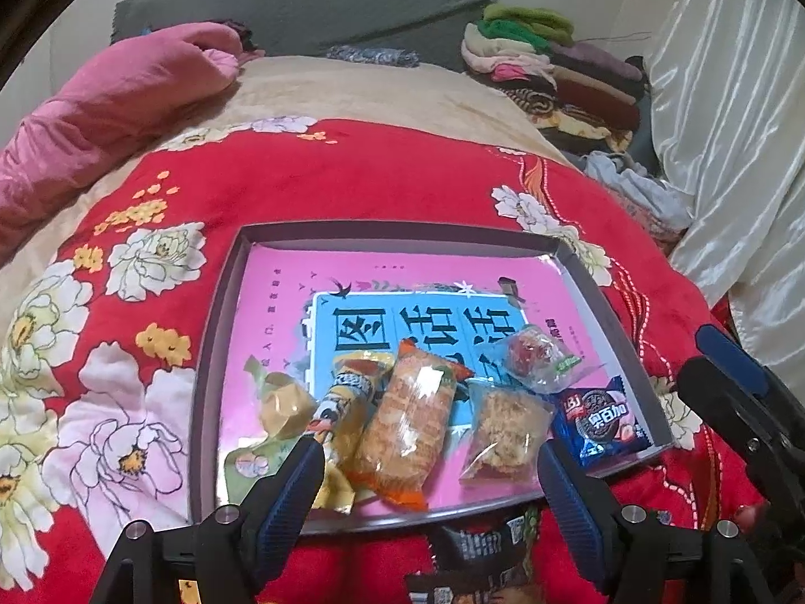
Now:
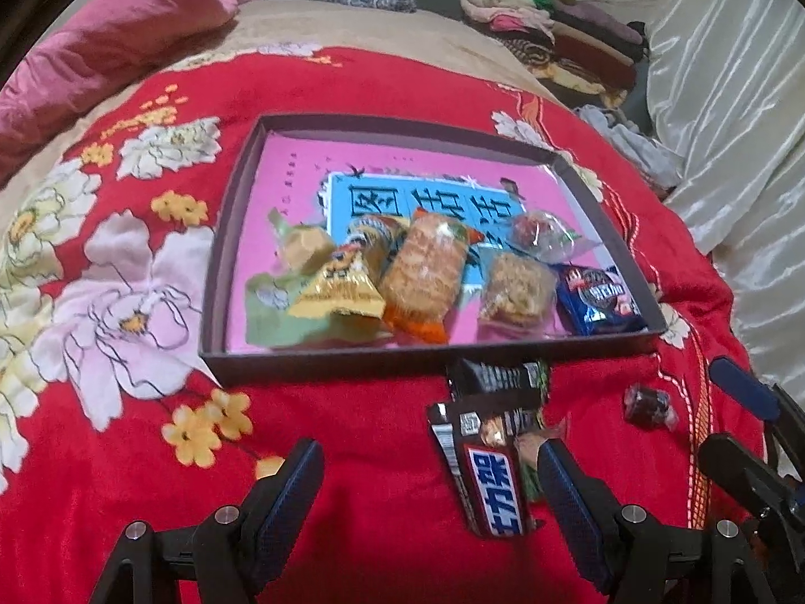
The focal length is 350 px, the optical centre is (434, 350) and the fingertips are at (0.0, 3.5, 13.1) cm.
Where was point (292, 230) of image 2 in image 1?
[269, 388]
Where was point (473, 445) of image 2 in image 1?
out of view
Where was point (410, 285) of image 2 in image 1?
[389, 451]
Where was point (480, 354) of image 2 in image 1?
[459, 523]
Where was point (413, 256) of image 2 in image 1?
[393, 413]
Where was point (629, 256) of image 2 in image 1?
[636, 358]
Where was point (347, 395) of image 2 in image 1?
[329, 557]
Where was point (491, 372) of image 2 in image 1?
[469, 541]
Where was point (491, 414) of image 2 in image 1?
[463, 591]
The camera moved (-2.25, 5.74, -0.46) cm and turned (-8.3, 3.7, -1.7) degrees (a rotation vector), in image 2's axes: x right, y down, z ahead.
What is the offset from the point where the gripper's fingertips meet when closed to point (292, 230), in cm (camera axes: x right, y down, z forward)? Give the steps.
Same point in image 1: (269, 388)
Lens distortion: too large to triangulate
Depth ≈ 16.9 cm
Right of the camera ≈ -7.6 cm
Down from the camera ≈ -6.5 cm
Offset = (right, down, depth) - fingertips = (-7.6, -6.5, 16.9) - (0.0, 3.5, 13.1) = (-7.6, -10.0, 3.8) cm
Would closing now pinch that exact spot? no
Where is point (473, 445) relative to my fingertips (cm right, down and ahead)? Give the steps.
Same point in image 1: out of view, so can't triangulate
Depth ≈ 13.9 cm
Right of the camera = (x - centre x) · depth / focal length = (473 - 434) · 13.9 / 350 = 1.5 cm
Down from the camera = (y - centre y) · depth / focal length = (445 - 350) · 13.9 / 350 = 3.8 cm
Offset = (right, down, depth) - fingertips = (1.5, 3.8, 13.9) - (0.0, 3.5, 13.1) = (1.5, 0.3, 0.8) cm
Would closing now pinch that exact spot? maybe
